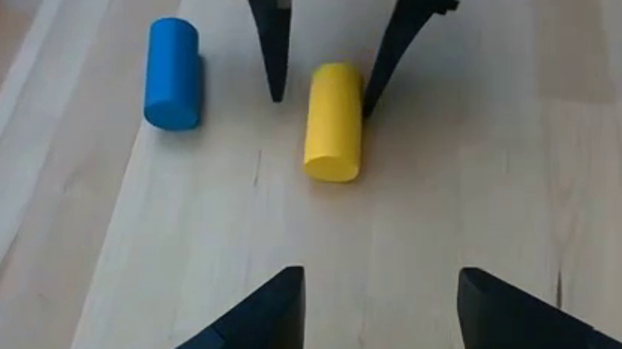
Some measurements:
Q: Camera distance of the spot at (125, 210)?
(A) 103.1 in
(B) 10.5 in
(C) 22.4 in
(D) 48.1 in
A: B
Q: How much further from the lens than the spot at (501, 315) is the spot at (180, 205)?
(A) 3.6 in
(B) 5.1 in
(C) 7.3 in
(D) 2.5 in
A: C
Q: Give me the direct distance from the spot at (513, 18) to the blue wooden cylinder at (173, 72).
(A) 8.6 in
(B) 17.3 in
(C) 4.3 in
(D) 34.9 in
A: A
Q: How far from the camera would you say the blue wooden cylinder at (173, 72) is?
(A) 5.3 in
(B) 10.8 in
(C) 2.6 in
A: B
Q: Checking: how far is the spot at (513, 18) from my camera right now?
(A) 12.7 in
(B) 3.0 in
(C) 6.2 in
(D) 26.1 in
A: A
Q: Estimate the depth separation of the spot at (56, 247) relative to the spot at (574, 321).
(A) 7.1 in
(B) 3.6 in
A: A
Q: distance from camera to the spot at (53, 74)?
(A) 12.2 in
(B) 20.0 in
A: A
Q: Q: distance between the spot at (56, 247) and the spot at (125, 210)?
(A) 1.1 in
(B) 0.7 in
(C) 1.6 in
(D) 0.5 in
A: C
